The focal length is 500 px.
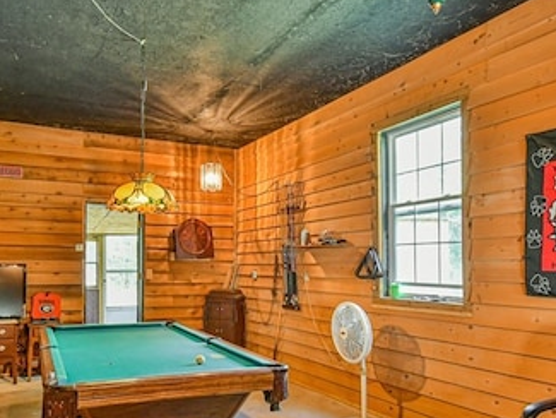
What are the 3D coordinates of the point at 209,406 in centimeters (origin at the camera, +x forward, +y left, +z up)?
(257, 37, -106)

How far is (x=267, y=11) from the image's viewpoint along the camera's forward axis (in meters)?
3.33

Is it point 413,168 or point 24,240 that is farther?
point 24,240

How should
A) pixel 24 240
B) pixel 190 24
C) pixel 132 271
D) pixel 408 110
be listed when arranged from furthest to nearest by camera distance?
pixel 132 271 → pixel 24 240 → pixel 408 110 → pixel 190 24

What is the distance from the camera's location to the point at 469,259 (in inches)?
139

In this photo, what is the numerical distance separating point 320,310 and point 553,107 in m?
2.68

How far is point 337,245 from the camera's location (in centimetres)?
463

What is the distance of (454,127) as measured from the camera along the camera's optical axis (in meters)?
3.89

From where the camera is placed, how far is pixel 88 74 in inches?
167

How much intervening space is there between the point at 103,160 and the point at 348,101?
9.77ft

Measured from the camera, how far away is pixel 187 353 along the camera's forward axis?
3.08 metres

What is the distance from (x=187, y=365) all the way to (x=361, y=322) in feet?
5.18

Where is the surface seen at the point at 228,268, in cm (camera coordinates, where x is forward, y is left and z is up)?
(658, 68, -80)

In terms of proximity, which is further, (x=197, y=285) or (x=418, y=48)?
(x=197, y=285)

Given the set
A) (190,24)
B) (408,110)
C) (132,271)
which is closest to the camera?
(190,24)

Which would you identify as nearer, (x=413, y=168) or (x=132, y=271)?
(x=413, y=168)

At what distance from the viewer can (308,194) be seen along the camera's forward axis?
5247 mm

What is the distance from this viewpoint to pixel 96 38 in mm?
3598

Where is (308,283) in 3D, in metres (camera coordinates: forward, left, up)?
(5.17, -0.30, -0.78)

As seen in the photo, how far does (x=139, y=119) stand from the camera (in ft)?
17.9

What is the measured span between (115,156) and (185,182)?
36.4 inches

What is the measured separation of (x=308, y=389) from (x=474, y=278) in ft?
7.50

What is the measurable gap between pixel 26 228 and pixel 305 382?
353 centimetres
